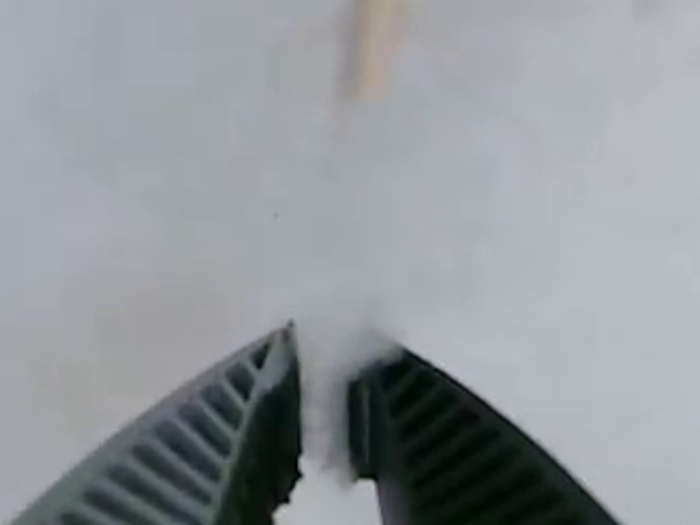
the depth at pixel (262, 230)?
17.5cm

If you stretched a string from pixel (399, 283) straight to pixel (439, 63), how long would it be?
4.1cm

Calculate the distance from pixel (262, 230) to pixel (112, 217).
2.7cm

What is the distance between the camera and pixel (501, 82)?
15.9cm

What's the depth of pixel (439, 63) in this frame?
15.9cm

